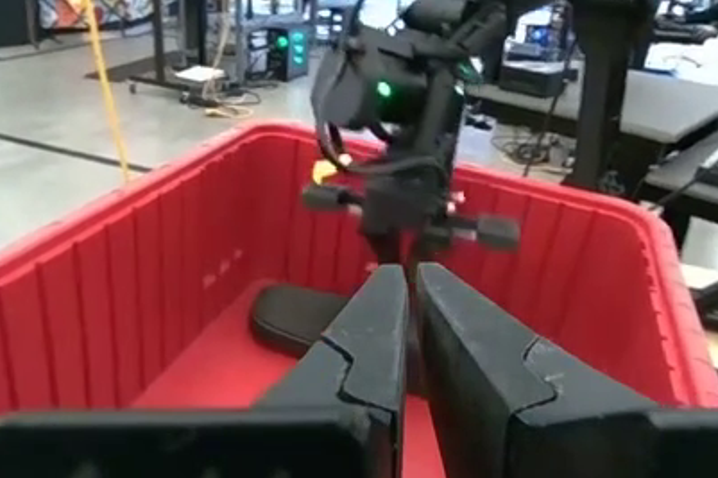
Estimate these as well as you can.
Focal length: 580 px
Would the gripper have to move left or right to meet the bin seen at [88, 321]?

left

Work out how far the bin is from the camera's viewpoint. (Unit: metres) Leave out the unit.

0.428

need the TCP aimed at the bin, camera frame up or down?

down

